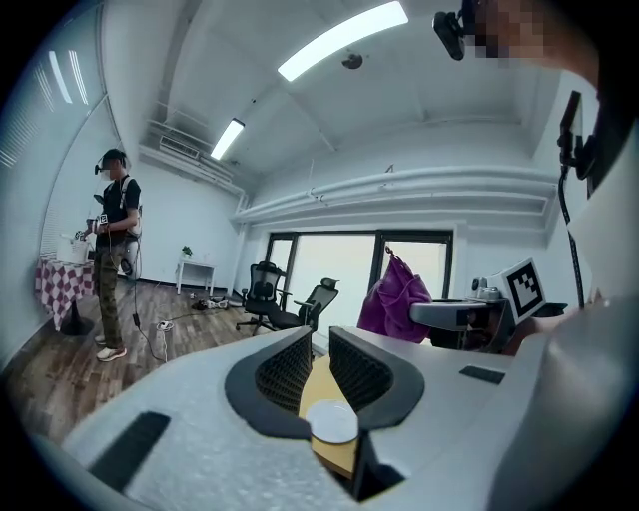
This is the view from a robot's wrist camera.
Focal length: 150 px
The distance from the camera to the point at <322, 288> is 2.20 meters.
The picture puts the point at <320, 174> at a depth of 2.39 meters.
Seen from the camera, the point at <212, 213> lies further off than the point at <317, 164> by about 0.84 meters.
The distance from the camera to the point at <189, 170> is 2.57 meters.
From where the picture was taken, the point at <235, 210> is about 3.81 meters away.
The distance between the camera and the point at <290, 132> comes out to 2.21 meters.
The direct distance between the point at <235, 210> and the point at <320, 174> works out to 2.77 meters.
